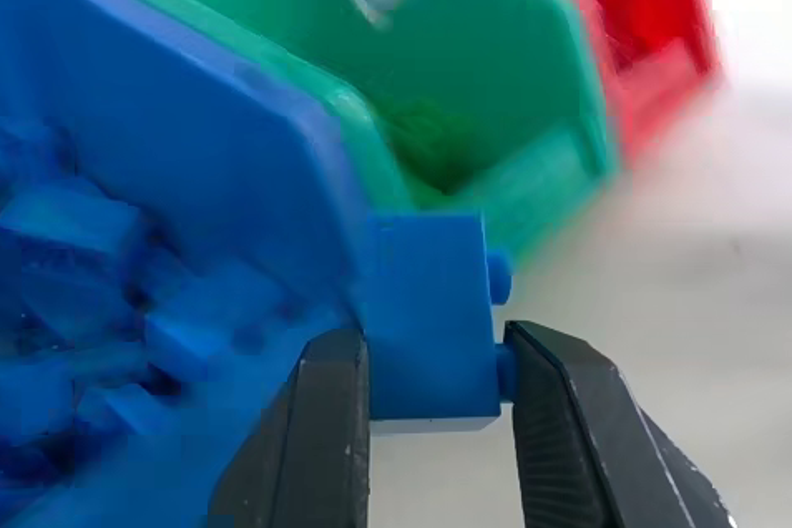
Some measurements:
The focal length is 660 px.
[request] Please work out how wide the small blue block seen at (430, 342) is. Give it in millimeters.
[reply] 19 mm
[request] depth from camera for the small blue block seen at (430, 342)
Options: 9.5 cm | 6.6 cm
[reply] 9.5 cm
